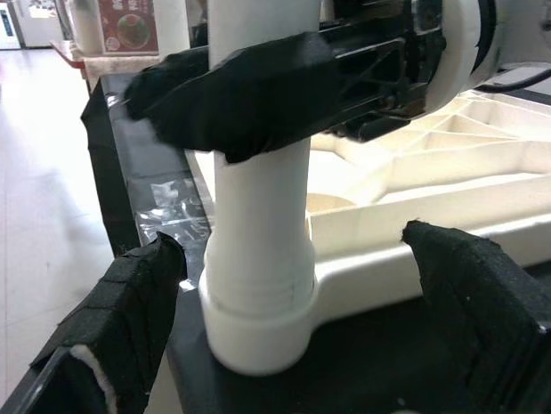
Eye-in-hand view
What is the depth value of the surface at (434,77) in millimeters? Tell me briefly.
Its depth is about 128 millimeters.
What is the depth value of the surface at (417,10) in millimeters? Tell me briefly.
Its depth is about 104 millimeters.
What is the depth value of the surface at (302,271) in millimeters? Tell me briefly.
Its depth is about 159 millimeters.
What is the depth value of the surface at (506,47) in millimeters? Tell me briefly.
Its depth is about 141 millimeters.
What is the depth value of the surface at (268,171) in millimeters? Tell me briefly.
Its depth is about 128 millimeters.
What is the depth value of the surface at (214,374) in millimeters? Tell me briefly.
Its depth is about 170 millimeters.
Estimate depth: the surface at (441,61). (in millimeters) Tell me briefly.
About 124 millimeters.
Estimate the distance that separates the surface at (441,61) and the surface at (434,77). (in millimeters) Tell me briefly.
Straight line: 6 millimeters.
